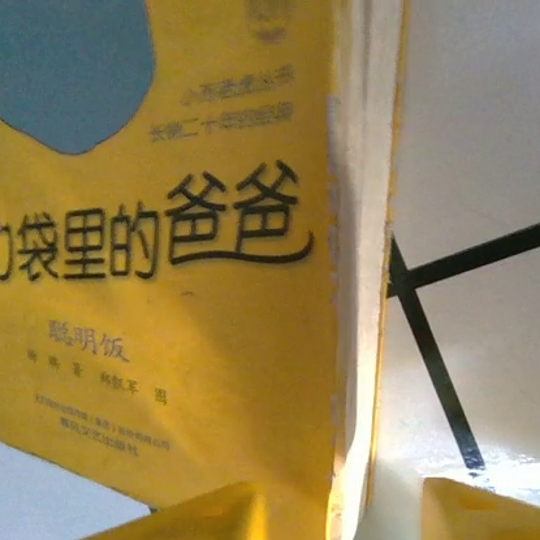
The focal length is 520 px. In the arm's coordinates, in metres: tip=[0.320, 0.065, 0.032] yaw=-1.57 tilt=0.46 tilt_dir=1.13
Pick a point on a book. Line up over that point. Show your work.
Book: pixel (151, 228)
Spot straight below the gripper: (340, 507)
Offset right in the picture: about -0.038 m
Offset up in the picture: about 0.049 m
Picture right, in the arm's axes = (cos(yaw), sin(yaw)) = (cos(-1.57), sin(-1.57)) = (0.001, -1.000)
Picture up, in the arm's axes = (-sin(yaw), cos(yaw)) = (1.000, 0.001)
Move = offset right * picture right + offset up * picture up = -0.038 * (0.001, -1.000) + 0.049 * (1.000, 0.001) = (0.049, 0.038) m
Target = tip + move = (0.320, 0.065) + (0.049, 0.038) = (0.369, 0.103) m
Length of the move = sqrt(0.049^2 + 0.038^2) = 0.062 m
Lined up before the move (within 0.02 m)? 0.062 >= 0.02, so no
